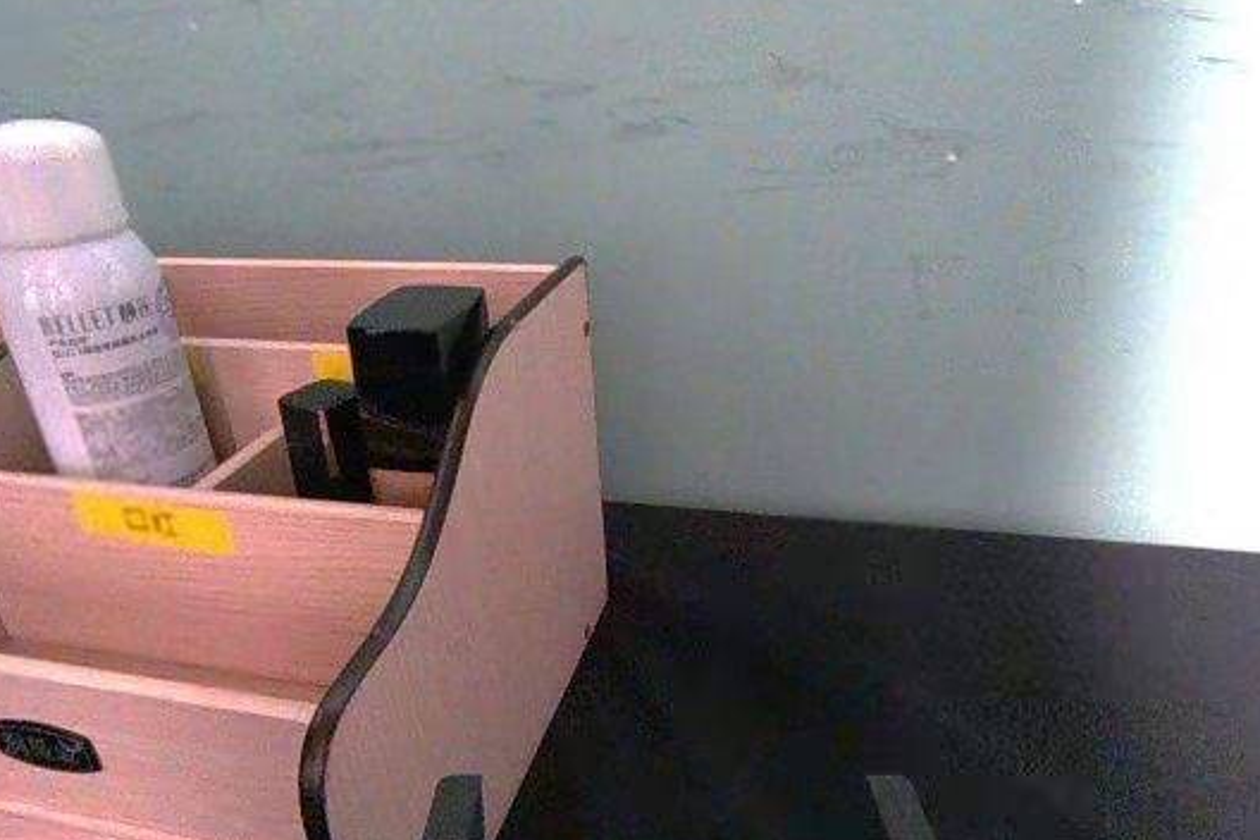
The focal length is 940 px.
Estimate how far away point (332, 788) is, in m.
0.183
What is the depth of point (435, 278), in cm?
32.1
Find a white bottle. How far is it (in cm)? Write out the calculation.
Position in the image: (75, 282)
Endpoints: (6, 333), (160, 282)
Span in pixels = √((160 - 6)² + (333 - 282)²) = 162 px
Real span ≈ 4.2 cm
Distance = focal length × real span / span in pixels = 940 × 4.2 / 162 = 24.4 cm
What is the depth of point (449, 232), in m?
0.414
